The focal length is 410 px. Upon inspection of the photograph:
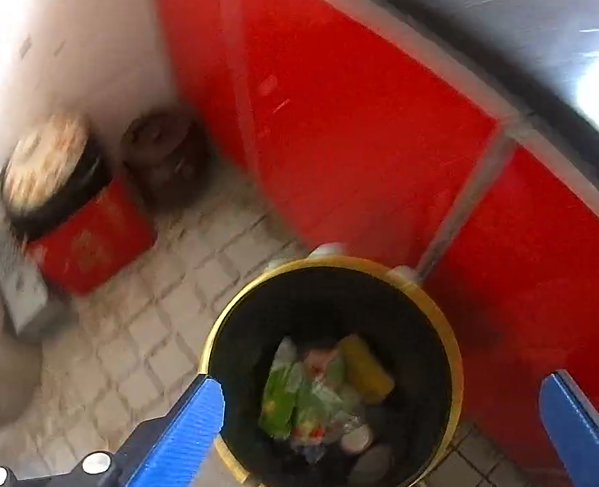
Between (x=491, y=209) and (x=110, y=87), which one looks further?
(x=110, y=87)

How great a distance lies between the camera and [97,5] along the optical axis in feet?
1.930

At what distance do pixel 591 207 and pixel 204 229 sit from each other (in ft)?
2.588

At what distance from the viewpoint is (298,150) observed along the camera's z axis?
50.6 cm

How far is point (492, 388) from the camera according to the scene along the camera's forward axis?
1.485ft

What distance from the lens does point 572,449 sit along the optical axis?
0.225ft

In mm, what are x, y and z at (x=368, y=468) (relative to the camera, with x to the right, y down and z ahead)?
(74, 273, 438)

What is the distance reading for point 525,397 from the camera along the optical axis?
391 millimetres

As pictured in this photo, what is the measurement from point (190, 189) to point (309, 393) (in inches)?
21.11

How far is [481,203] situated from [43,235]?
2.258ft

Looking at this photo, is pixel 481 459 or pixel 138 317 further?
pixel 138 317

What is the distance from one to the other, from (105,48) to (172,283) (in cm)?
49.9

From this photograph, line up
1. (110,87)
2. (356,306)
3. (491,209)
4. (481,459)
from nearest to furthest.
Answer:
(491,209) < (356,306) < (481,459) < (110,87)

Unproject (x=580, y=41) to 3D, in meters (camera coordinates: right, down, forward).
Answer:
(0.138, -0.109, 0.154)

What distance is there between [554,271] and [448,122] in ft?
0.425

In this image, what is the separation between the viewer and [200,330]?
783 millimetres

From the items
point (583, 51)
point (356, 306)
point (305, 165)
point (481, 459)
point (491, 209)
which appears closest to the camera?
point (583, 51)

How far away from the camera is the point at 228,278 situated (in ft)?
2.719

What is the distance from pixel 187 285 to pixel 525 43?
0.773m

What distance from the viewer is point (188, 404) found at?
0.297 ft

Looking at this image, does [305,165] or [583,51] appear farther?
[305,165]

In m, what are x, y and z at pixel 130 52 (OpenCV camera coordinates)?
(-0.358, -0.384, 0.719)

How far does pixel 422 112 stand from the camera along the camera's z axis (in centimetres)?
27.3
